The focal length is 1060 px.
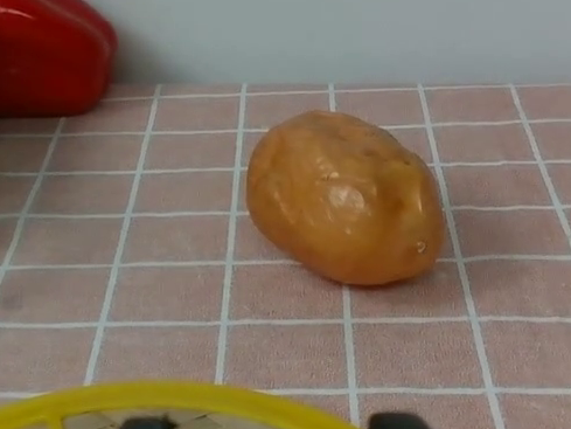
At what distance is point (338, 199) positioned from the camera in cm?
36.8

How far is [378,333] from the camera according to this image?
1.255ft

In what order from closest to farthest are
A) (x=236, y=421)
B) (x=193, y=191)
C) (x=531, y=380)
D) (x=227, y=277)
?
(x=236, y=421)
(x=531, y=380)
(x=227, y=277)
(x=193, y=191)

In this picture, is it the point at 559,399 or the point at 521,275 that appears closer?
the point at 559,399

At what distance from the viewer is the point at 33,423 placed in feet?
1.052

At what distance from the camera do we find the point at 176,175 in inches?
19.44

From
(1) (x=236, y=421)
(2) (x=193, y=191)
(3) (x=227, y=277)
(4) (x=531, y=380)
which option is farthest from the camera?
(2) (x=193, y=191)

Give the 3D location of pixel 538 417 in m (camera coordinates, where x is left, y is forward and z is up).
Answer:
(-0.081, 0.346, -0.066)

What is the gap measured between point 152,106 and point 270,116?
0.065m

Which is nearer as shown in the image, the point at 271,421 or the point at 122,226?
the point at 271,421

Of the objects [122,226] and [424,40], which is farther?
[424,40]

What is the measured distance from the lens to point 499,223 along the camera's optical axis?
45.2 cm

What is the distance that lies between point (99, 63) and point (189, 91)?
0.053 m

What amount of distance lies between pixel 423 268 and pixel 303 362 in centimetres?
5.5

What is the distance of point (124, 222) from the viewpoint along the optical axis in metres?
0.457

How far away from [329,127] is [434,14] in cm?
21.0

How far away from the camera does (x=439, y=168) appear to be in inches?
19.64

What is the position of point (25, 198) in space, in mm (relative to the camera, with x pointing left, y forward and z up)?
(119, 479, 7)

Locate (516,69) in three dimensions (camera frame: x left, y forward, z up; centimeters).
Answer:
(-12.9, 60.2, 8.1)

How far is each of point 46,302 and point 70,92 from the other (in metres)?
0.177

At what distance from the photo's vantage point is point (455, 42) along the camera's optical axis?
23.39 inches

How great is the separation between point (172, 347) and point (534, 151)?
0.224 metres

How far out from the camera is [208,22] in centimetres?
58.7
